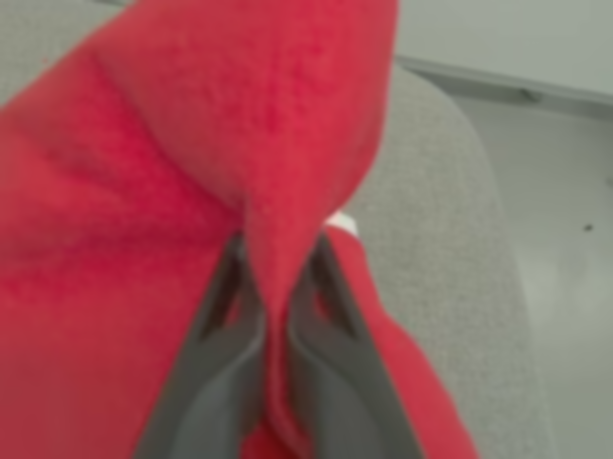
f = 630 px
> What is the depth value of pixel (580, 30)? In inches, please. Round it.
30
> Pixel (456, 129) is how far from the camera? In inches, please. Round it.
16
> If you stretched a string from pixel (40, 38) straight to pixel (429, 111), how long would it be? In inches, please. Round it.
10
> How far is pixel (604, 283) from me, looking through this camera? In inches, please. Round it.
32
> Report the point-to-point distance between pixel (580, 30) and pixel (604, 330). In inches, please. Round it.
14
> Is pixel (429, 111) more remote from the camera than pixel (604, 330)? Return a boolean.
False
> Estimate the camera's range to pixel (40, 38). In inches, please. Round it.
12
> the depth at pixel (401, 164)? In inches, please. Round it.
15
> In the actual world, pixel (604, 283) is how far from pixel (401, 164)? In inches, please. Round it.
22
